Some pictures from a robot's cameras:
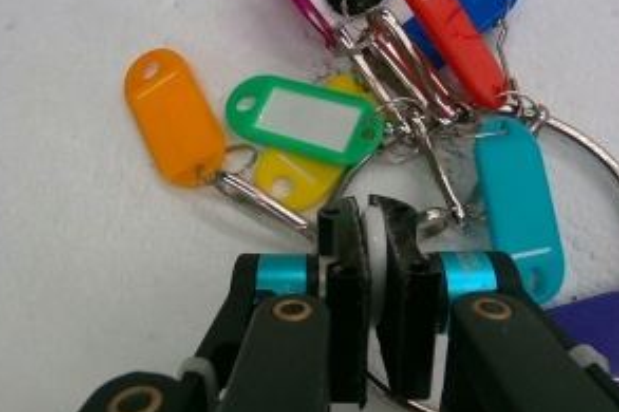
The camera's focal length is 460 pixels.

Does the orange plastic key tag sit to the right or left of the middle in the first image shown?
left
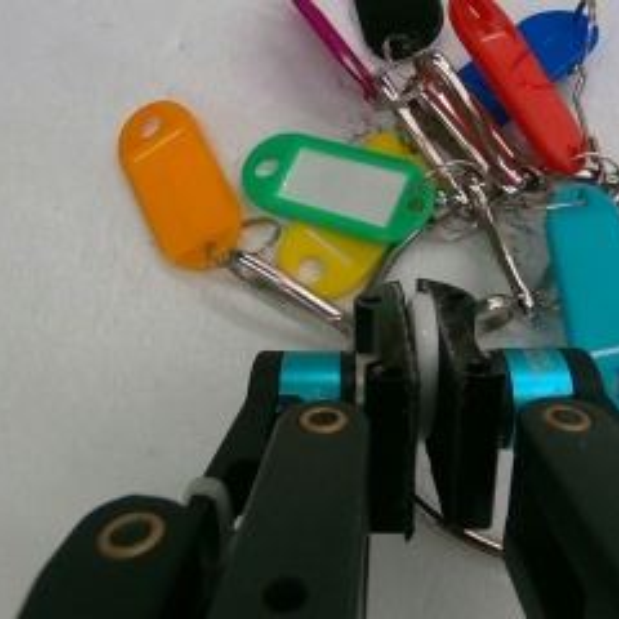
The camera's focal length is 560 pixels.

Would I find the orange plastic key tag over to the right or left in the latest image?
left
